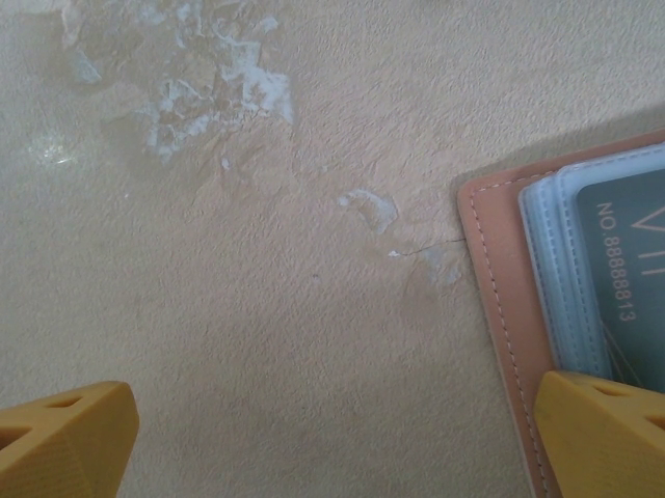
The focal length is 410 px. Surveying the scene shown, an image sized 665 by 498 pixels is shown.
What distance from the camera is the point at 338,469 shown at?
10.1 cm

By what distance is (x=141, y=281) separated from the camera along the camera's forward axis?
4.34 inches

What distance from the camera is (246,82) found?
0.110 m

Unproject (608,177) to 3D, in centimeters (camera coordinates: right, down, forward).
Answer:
(6.0, -1.5, 8.6)

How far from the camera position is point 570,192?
8.7cm

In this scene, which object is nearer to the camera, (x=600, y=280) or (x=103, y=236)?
(x=600, y=280)

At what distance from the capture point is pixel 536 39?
0.101 m

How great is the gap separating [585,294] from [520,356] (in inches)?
0.84

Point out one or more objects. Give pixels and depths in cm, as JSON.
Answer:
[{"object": "bare beige mottled table", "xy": [260, 311], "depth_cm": 10.6}]

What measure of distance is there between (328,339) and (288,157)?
4.9 cm

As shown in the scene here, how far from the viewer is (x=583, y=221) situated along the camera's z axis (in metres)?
0.086

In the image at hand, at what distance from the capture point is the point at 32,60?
4.64 inches

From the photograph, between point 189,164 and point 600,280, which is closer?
point 600,280

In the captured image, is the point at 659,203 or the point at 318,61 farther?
the point at 318,61

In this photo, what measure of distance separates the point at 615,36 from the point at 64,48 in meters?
0.149

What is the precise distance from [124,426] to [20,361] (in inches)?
1.89

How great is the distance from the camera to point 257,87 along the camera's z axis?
0.358 feet

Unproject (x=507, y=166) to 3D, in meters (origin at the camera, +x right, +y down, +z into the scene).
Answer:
(0.045, -0.020, 0.100)
